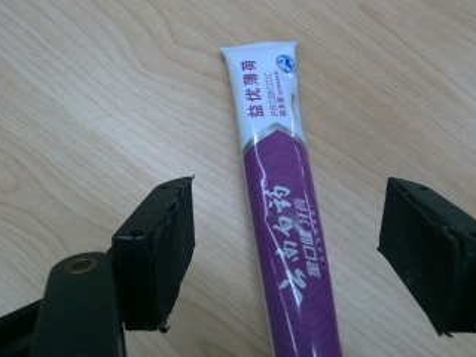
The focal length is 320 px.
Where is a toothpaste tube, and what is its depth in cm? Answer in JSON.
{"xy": [261, 63], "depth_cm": 18.1}
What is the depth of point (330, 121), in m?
0.192
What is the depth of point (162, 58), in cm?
19.3
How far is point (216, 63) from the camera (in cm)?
19.6
